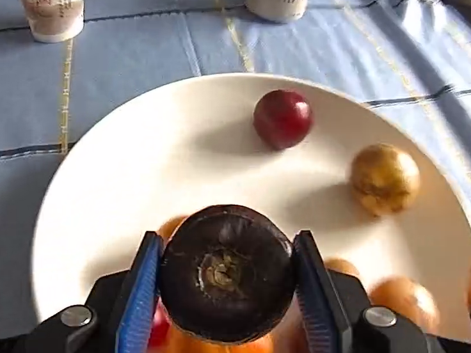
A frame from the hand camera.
which nearer the plate vs the dark brown round fruit seen at (x=226, y=285):
dark brown round fruit
the dark brown round fruit seen at (x=226, y=285) grasp width (cm):
4
